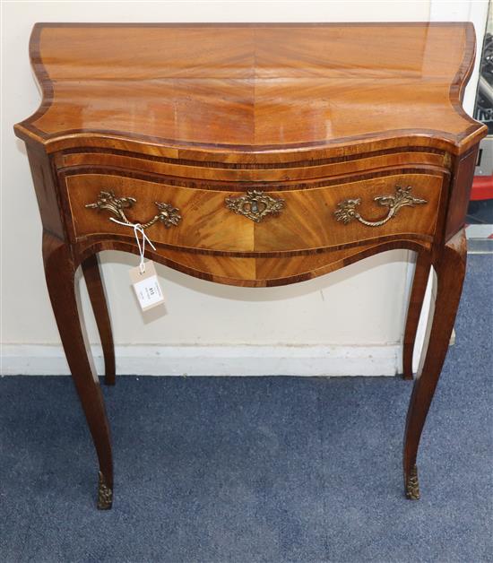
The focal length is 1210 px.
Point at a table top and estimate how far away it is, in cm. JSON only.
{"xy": [253, 87], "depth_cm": 179.0}
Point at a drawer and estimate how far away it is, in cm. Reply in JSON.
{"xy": [277, 212], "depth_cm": 172.0}
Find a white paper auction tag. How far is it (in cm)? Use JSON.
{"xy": [146, 286], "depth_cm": 184.6}
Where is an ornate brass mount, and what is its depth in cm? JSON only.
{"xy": [128, 202], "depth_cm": 174.0}
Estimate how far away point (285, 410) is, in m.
2.329
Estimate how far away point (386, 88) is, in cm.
177.7
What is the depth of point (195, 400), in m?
2.359
